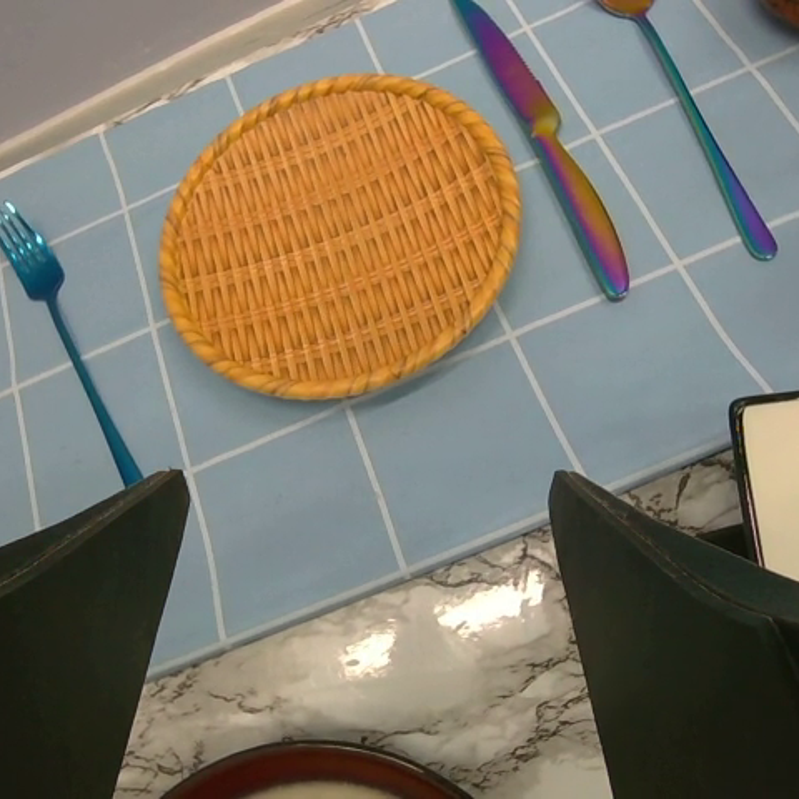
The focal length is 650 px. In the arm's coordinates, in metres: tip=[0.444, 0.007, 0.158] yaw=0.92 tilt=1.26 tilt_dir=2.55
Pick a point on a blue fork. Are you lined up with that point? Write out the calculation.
Blue fork: pixel (25, 248)
Spot straight below the gripper: (447, 570)
Error right in the image ≈ -0.221 m
Error up in the image ≈ 0.177 m
Image right, in the arm's axes = (cos(yaw), sin(yaw)) = (cos(0.92), sin(0.92)) = (0.606, 0.796)
Image up, in the arm's axes = (-sin(yaw), cos(yaw)) = (-0.796, 0.606)
Move = error right × image right + error up × image up = -0.221 × (0.606, 0.796) + 0.177 × (-0.796, 0.606) = (-0.275, -0.069) m
Target = tip + move = (0.444, 0.007) + (-0.275, -0.069) = (0.169, -0.062) m
Distance to move = √((-0.275)² + (-0.069)²) = 0.284 m
Lined up (within 0.02 m)? 0.284 ≥ 0.02, so no
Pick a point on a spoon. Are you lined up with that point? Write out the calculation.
Spoon: pixel (758, 237)
Spot straight below the gripper: (447, 570)
Error right in the image ≈ 0.147 m
Error up in the image ≈ 0.141 m
Image right, in the arm's axes = (cos(yaw), sin(yaw)) = (cos(0.92), sin(0.92)) = (0.606, 0.796)
Image up, in the arm's axes = (-sin(yaw), cos(yaw)) = (-0.796, 0.606)
Move = error right × image right + error up × image up = 0.147 × (0.606, 0.796) + 0.141 × (-0.796, 0.606) = (-0.023, 0.202) m
Target = tip + move = (0.444, 0.007) + (-0.023, 0.202) = (0.421, 0.209) m
Distance to move = √((-0.023)² + 0.202²) = 0.203 m
Lined up (within 0.02 m)? 0.203 ≥ 0.02, so no
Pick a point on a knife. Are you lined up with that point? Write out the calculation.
Knife: pixel (531, 104)
Spot straight below the gripper: (447, 570)
Error right in the image ≈ 0.055 m
Error up in the image ≈ 0.230 m
Image right, in the arm's axes = (cos(yaw), sin(yaw)) = (cos(0.92), sin(0.92)) = (0.606, 0.796)
Image up, in the arm's axes = (-sin(yaw), cos(yaw)) = (-0.796, 0.606)
Move = error right × image right + error up × image up = 0.055 × (0.606, 0.796) + 0.230 × (-0.796, 0.606) = (-0.150, 0.183) m
Target = tip + move = (0.444, 0.007) + (-0.150, 0.183) = (0.294, 0.190) m
Distance to move = √((-0.150)² + 0.183²) = 0.237 m
Lined up (within 0.02 m)? 0.237 ≥ 0.02, so no
